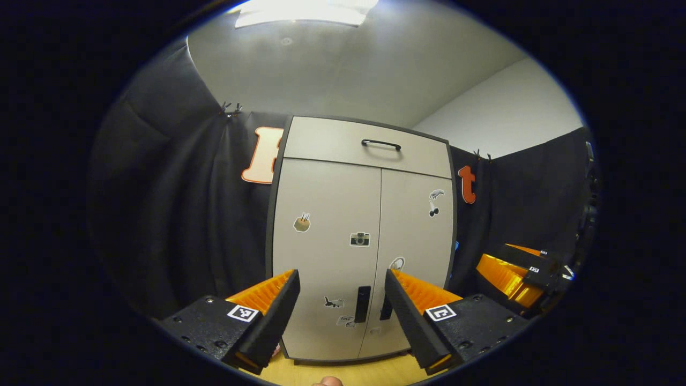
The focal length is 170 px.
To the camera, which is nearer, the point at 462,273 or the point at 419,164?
the point at 419,164

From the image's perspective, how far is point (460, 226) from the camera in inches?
33.36

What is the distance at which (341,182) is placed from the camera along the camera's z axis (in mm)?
401

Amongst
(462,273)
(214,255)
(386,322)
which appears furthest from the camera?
(462,273)

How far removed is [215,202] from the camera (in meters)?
0.604

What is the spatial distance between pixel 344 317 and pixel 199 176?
0.780m

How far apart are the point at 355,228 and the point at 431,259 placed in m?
0.247

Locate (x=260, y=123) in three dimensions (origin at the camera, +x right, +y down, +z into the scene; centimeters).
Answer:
(-43.1, -43.1, 75.4)

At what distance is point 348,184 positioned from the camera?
1.325 ft

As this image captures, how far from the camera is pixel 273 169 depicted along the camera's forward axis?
0.708 m

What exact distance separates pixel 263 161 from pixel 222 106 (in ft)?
1.462

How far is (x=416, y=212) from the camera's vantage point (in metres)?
0.420

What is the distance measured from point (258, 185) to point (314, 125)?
0.430 m

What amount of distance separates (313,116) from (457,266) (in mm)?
1114

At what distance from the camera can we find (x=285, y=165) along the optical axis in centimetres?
38.6

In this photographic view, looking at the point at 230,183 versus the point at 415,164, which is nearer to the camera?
the point at 415,164

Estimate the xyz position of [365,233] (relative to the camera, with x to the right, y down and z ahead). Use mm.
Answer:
(53, 100, 385)

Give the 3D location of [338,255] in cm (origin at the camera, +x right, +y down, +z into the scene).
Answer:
(-0.9, 15.4, 36.3)

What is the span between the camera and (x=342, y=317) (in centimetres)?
33.3

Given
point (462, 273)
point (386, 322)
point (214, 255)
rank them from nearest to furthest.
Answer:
1. point (386, 322)
2. point (214, 255)
3. point (462, 273)

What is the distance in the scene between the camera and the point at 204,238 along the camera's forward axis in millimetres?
523

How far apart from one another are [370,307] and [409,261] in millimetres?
171

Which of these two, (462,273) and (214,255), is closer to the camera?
(214,255)
